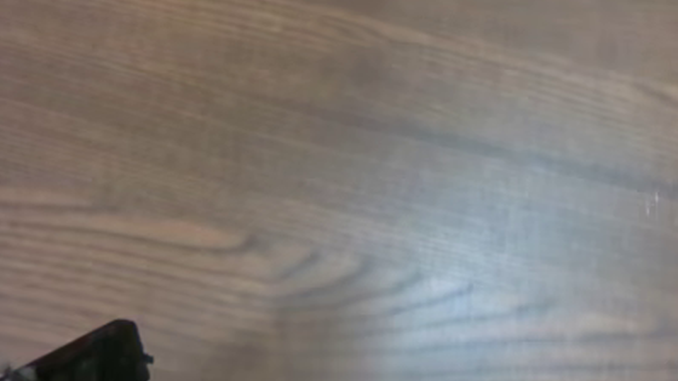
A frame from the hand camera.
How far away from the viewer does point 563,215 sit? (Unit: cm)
Approx. 33.3 centimetres.

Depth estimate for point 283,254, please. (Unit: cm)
Approx. 33.7 centimetres.

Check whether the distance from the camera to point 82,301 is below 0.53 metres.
Yes.

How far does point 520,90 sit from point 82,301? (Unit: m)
Approx. 0.293 metres.

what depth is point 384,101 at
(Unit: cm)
Approx. 35.7 centimetres.

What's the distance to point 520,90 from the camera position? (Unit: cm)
Approx. 35.4 centimetres.

